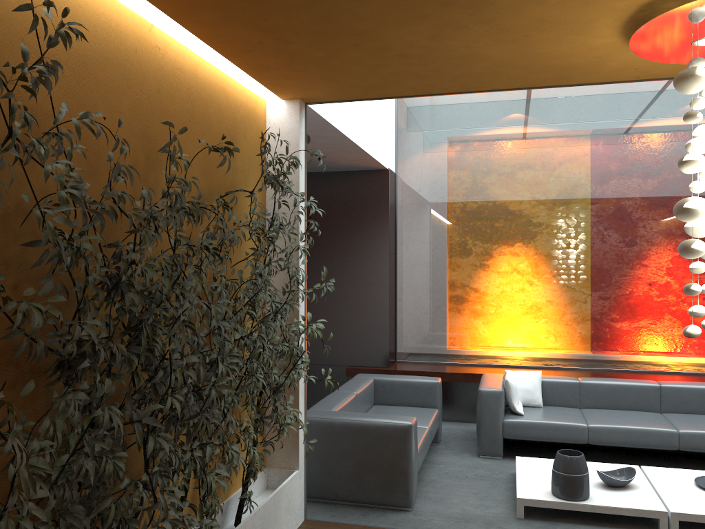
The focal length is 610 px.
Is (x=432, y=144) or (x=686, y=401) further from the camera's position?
(x=432, y=144)

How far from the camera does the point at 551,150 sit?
24.1 ft

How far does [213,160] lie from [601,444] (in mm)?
4292

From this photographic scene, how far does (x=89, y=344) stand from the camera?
1.99 m

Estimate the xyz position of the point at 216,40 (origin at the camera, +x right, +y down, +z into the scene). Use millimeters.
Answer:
(-709, -1165, 3183)

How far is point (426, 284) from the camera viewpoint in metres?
7.72

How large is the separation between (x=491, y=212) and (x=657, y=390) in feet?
8.97

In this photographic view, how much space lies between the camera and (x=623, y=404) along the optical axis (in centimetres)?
613

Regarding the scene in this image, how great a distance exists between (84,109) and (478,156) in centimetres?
577

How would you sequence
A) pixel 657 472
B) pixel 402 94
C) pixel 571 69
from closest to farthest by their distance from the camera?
pixel 571 69, pixel 402 94, pixel 657 472

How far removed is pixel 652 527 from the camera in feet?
14.0

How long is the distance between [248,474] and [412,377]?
291 cm

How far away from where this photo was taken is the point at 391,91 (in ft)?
13.5

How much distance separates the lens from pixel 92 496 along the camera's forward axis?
2286 millimetres

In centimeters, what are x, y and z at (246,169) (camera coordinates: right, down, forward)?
(-70, -62, 402)

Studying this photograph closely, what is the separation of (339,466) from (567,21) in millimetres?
3408

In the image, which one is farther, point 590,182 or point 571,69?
point 590,182

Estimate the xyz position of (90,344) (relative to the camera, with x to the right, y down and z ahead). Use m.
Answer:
(-0.86, 0.26, 2.00)

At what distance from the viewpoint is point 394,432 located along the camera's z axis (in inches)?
179

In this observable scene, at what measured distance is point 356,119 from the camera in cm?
585

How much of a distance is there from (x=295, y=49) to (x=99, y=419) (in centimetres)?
212

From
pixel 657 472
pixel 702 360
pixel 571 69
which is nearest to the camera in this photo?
pixel 571 69
